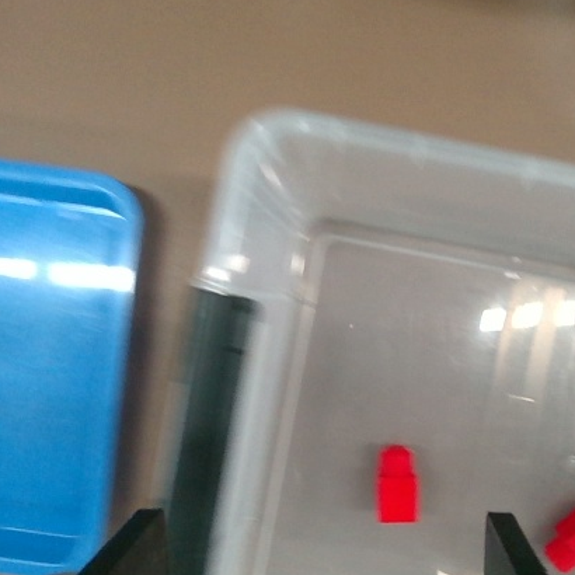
what depth is the red block located at (x=397, y=480) at
I need it in mm. -> 426 millimeters
what depth is the blue tray at
I need it in mm. -> 456 millimeters
Give me the width of the red block located at (x=397, y=480), please. I need it in mm. -> 32 millimeters
How long is the red block located at (x=397, y=480) physically, in mm? -> 61 millimeters
